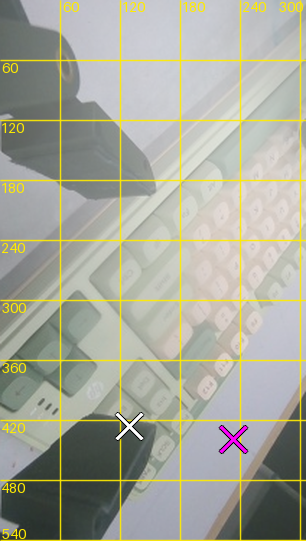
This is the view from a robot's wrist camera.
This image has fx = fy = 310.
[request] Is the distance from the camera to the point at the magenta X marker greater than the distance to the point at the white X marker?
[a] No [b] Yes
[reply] b
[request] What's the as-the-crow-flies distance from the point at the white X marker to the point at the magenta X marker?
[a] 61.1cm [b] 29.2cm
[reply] b
